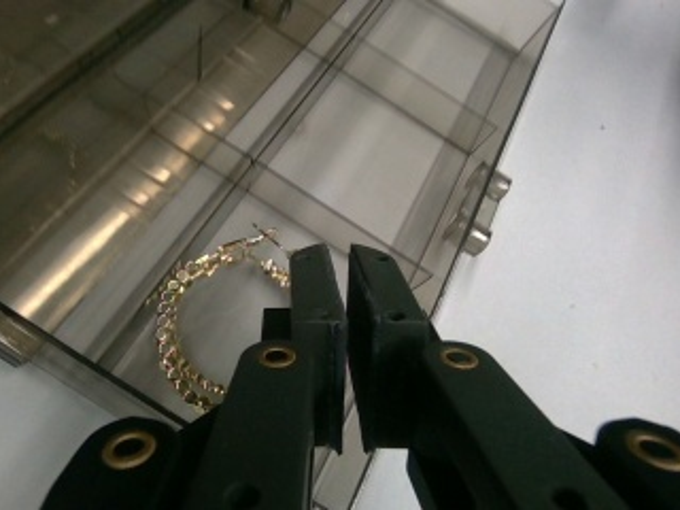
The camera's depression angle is 61 deg.
